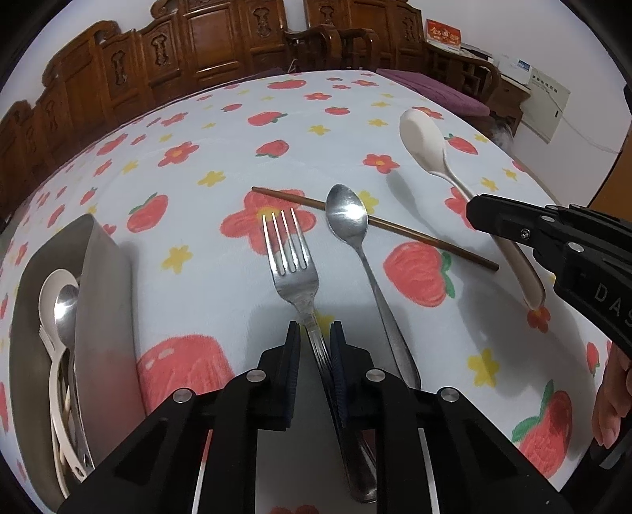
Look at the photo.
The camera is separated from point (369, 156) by 22.4 centimetres.
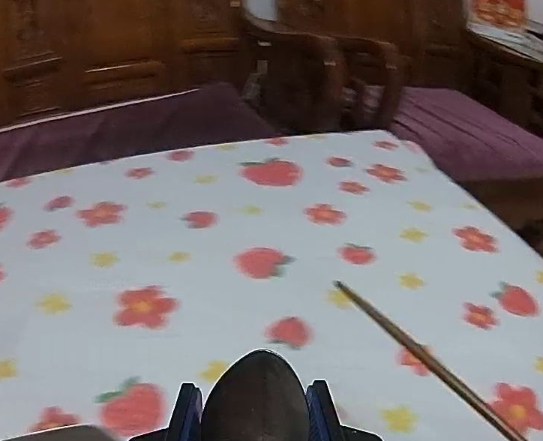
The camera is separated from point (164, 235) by 48.8 centimetres.
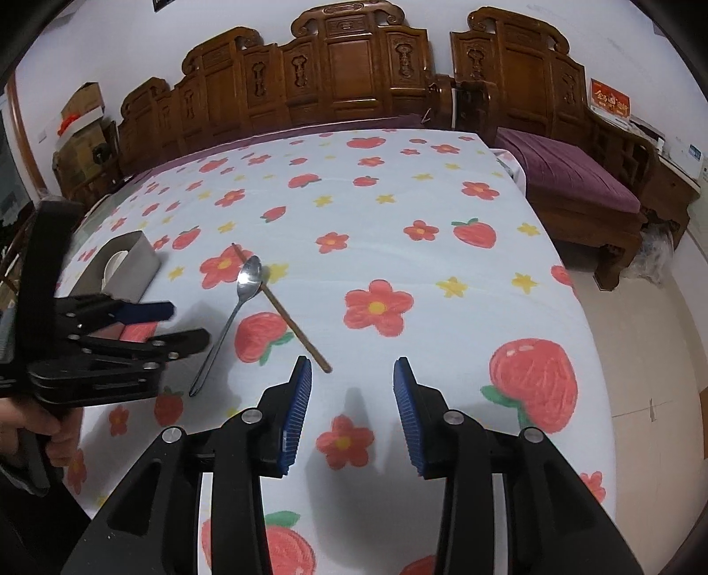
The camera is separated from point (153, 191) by 56.1 centimetres.
